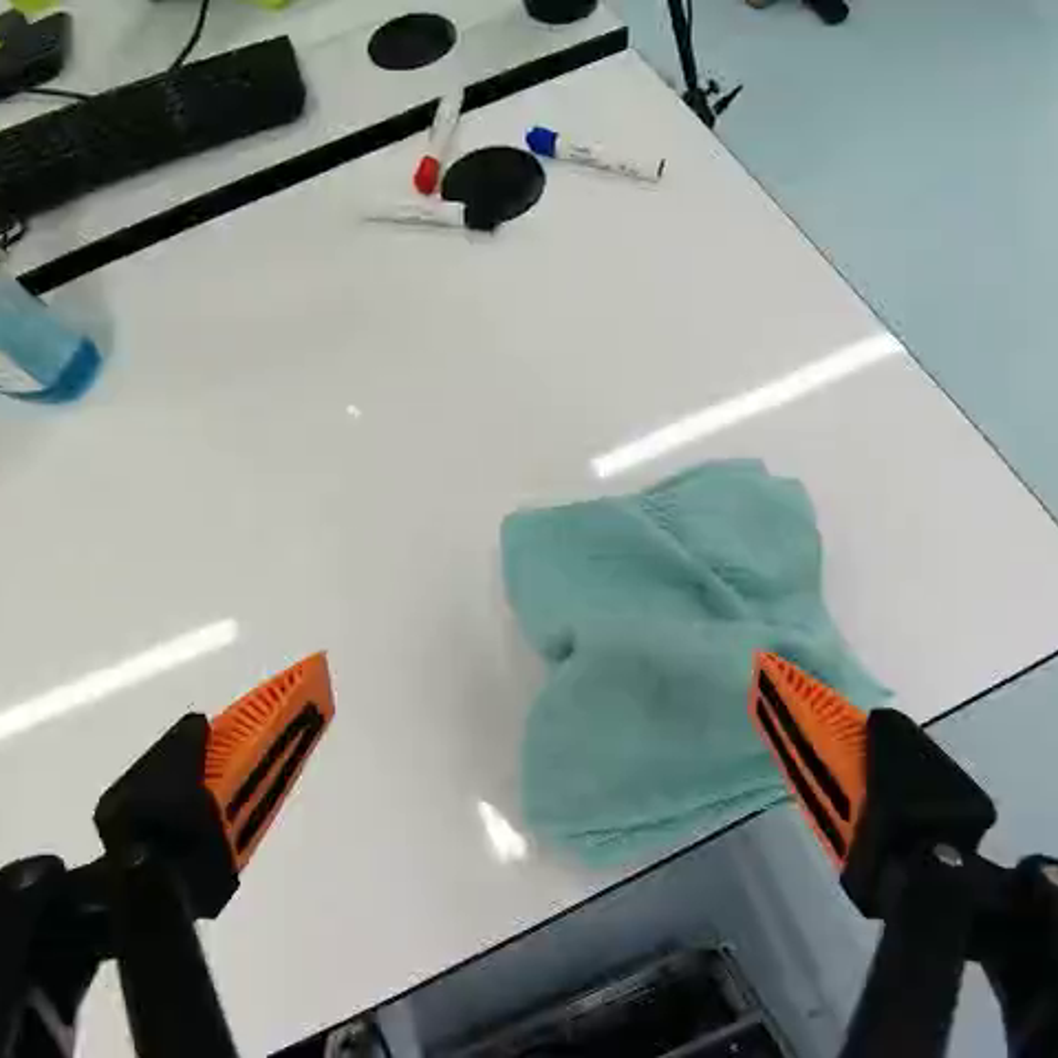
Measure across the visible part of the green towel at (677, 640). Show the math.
Real size ≈ 17.6 cm
Edge pixels: (639, 493), (724, 822)
Apparent size = √((724 − 639)² + (822 − 493)²) = 340 px
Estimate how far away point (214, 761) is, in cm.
12.5
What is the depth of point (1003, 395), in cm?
116.9
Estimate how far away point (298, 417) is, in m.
0.385
